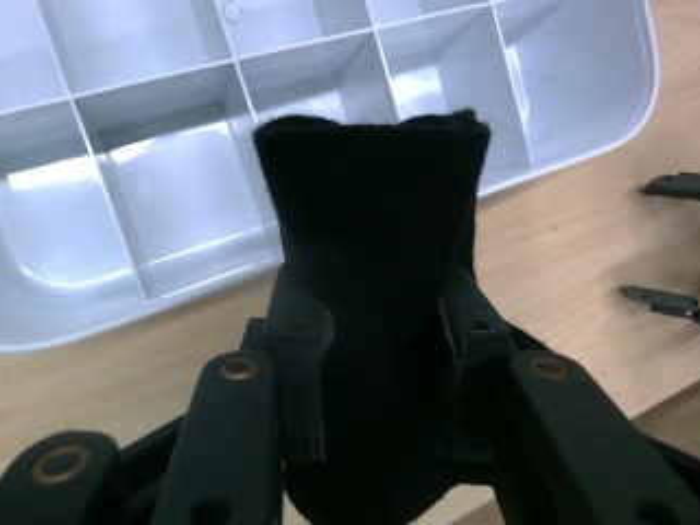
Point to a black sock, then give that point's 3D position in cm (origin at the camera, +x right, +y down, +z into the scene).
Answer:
(372,252), at (0.4, -0.2, 8.4)

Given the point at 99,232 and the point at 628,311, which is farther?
the point at 628,311

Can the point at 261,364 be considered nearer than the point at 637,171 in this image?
Yes

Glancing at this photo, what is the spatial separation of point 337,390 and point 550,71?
0.821 ft

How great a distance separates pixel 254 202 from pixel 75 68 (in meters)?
0.100

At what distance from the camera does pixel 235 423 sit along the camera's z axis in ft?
0.195

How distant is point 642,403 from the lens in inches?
13.80

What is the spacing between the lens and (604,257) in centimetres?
33.0

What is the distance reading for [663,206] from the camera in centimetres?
34.8

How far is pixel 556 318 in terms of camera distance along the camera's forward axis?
319 mm

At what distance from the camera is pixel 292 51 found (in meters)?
0.191

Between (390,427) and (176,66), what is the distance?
0.200 m

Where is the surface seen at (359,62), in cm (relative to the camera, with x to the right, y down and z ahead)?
(0.4, -9.2, 21.9)

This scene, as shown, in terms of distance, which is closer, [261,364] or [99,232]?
[261,364]

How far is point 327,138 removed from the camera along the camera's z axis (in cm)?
7.6

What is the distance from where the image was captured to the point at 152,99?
0.623 feet

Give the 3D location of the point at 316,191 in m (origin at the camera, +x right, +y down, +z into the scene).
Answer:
(-0.006, -0.012, 0.080)

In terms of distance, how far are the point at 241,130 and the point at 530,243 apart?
0.195 metres
